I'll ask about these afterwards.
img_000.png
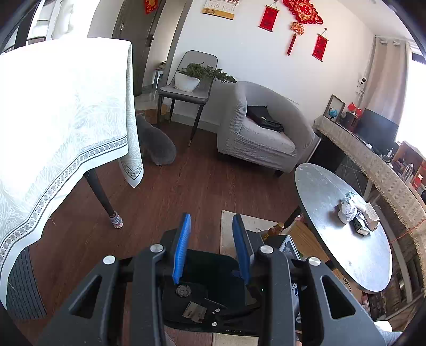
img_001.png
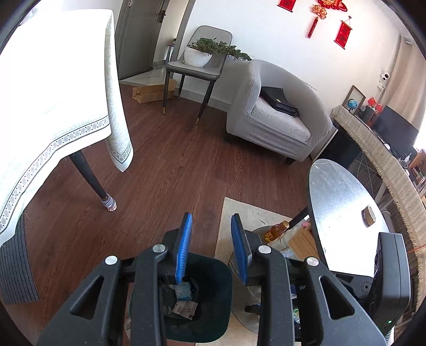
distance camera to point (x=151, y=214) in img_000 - 76.7 cm
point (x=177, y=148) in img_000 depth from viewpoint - 132.4 cm
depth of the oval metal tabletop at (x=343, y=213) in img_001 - 24.6 cm
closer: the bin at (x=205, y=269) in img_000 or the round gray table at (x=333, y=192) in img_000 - the round gray table
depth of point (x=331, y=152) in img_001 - 136.0 cm
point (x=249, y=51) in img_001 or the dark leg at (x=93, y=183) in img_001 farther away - point (x=249, y=51) in img_001
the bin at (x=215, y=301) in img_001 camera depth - 36.5 cm
